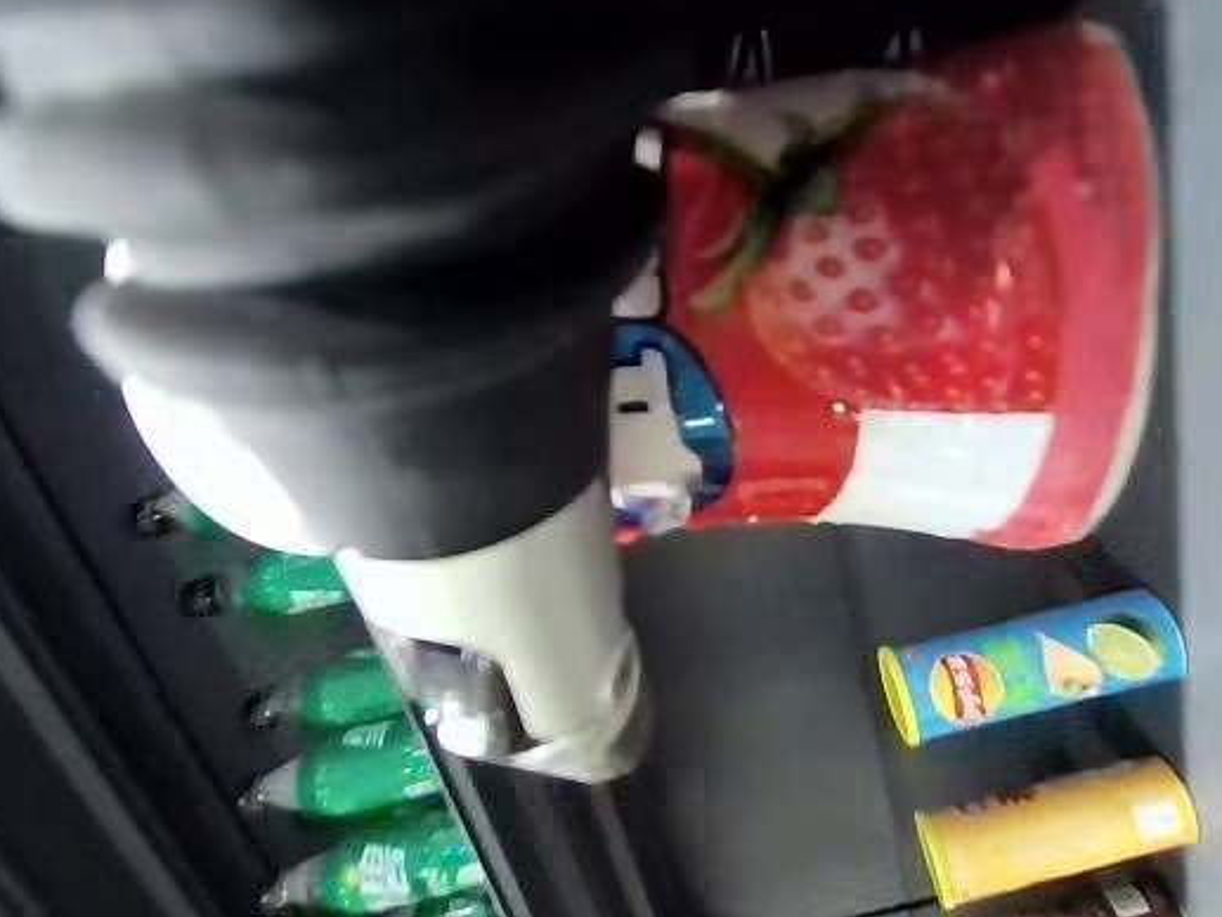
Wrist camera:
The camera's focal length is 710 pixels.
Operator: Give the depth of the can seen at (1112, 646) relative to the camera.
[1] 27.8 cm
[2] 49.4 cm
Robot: 2
